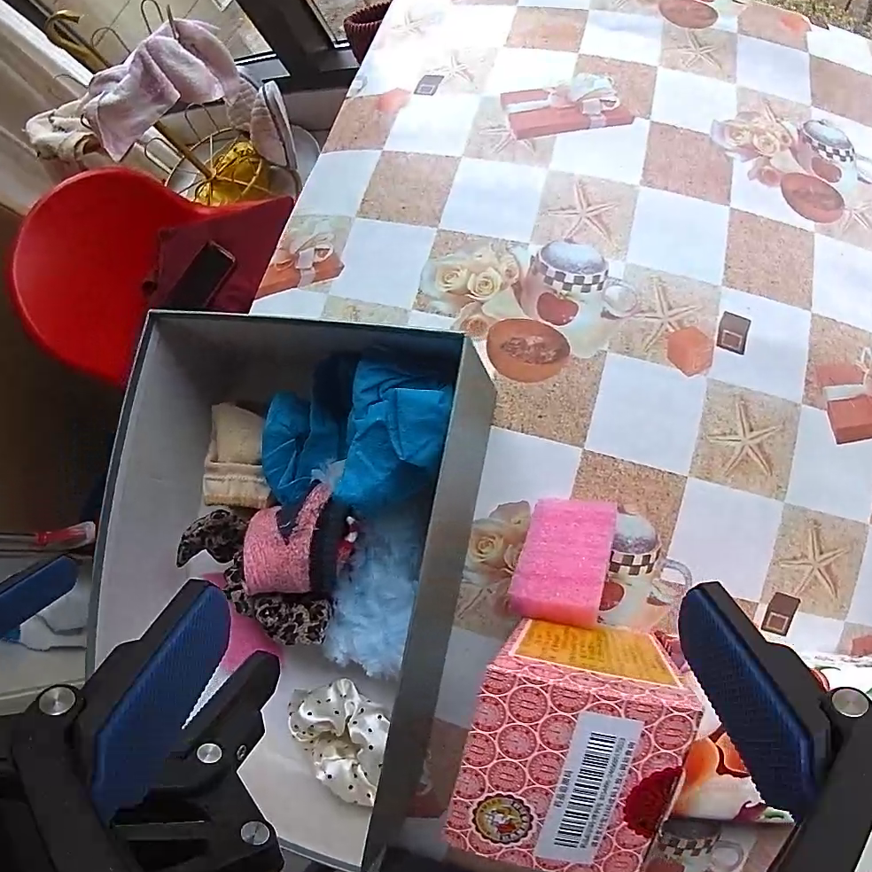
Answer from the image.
**Would the blue towel @ x=375, y=416 be too wide to fit between fingers spread 20 cm apart?**
no

**in this photo, which way does the pink sponge have to slide to end up at the blue towel @ x=375, y=416: right or left?**
left

**quick one: does the blue towel @ x=375, y=416 move right or left to get to the red patterned carton @ x=587, y=720?**
right

**Does moving the blue towel @ x=375, y=416 to where the red patterned carton @ x=587, y=720 is mean moving it farther from the camera or closer to the camera?**
closer

**Depth from the camera, the red patterned carton @ x=587, y=720 as reference: is the pink sponge closer or farther?**
farther

**Picture-wise, does getting the pink sponge to the red patterned carton @ x=587, y=720 require moving it down or up?**
down

